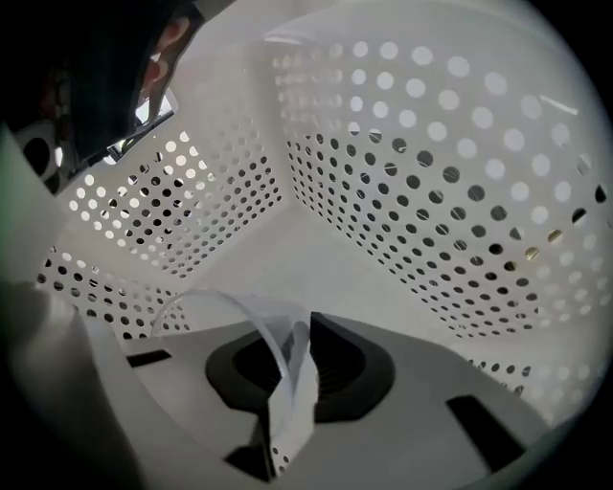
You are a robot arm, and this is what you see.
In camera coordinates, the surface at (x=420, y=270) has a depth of twelve centimetres.
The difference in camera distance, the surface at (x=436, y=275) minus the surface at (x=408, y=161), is three centimetres.
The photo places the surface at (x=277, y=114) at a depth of twelve centimetres.
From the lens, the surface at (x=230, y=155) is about fourteen centimetres away.
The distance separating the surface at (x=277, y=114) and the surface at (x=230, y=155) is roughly seven centimetres.
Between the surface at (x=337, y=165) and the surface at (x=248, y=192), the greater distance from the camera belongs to the surface at (x=248, y=192).
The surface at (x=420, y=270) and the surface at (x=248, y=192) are twenty-three centimetres apart.
